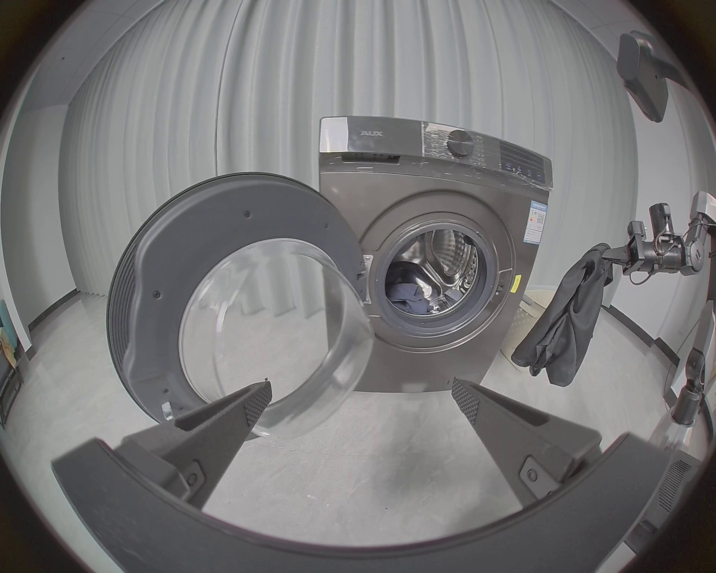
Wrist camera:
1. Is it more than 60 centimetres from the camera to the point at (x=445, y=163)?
no
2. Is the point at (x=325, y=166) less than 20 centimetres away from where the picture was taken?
no
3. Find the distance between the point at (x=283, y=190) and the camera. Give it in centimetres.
around 22.0 centimetres
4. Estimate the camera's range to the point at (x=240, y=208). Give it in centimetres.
around 18.6 centimetres
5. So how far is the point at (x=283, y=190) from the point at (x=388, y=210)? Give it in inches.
around 9.8 inches
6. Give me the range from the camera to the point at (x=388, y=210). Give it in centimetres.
around 40.6 centimetres
